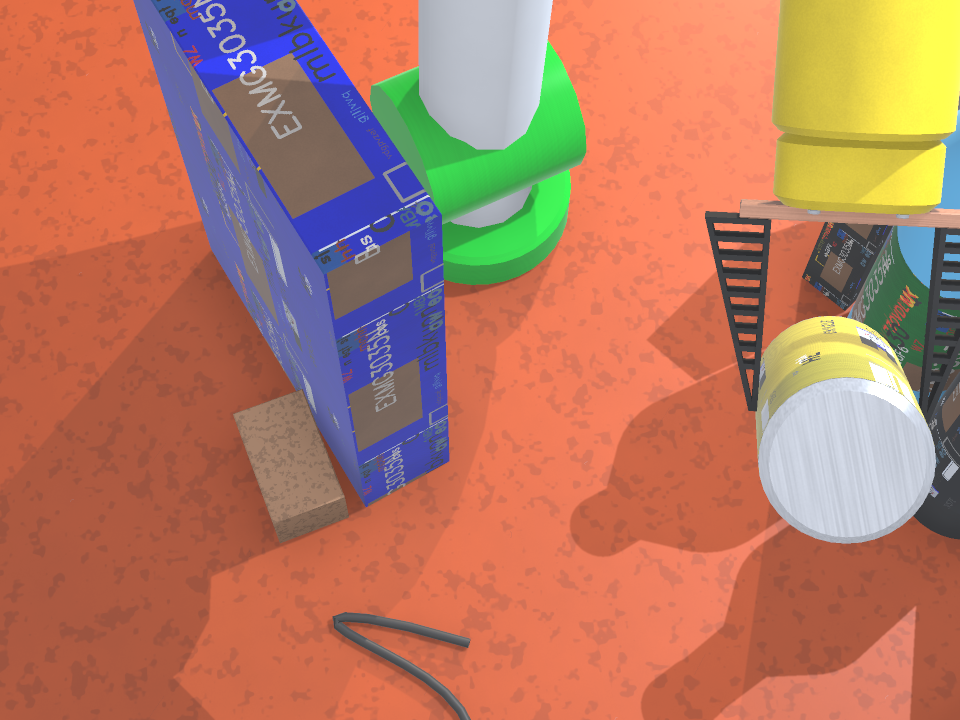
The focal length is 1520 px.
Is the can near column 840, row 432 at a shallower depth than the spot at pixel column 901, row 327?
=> yes
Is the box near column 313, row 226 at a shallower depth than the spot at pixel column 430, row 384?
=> yes
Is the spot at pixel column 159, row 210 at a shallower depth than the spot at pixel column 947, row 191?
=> no
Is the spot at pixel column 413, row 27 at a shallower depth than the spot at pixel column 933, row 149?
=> no
